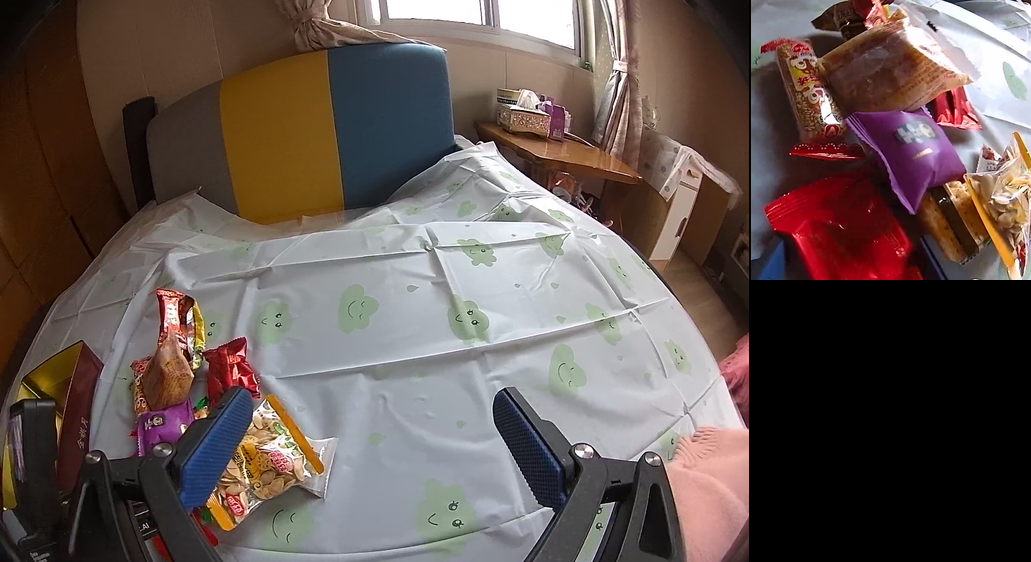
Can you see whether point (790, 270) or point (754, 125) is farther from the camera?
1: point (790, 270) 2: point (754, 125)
2
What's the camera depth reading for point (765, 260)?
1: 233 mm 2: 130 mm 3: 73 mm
3
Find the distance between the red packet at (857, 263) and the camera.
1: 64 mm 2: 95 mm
2
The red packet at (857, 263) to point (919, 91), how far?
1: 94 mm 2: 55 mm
1
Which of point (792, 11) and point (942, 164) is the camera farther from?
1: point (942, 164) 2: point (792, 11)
2
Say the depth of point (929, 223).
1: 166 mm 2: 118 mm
2
